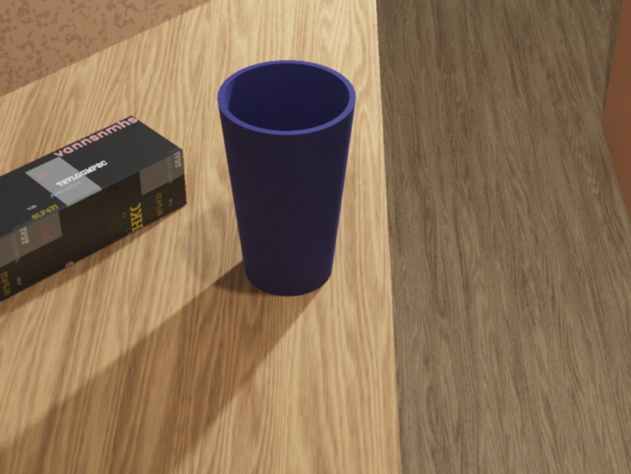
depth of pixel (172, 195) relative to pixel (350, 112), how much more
10.4 cm

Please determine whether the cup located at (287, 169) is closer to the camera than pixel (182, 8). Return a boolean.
true

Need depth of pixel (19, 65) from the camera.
78.9 cm

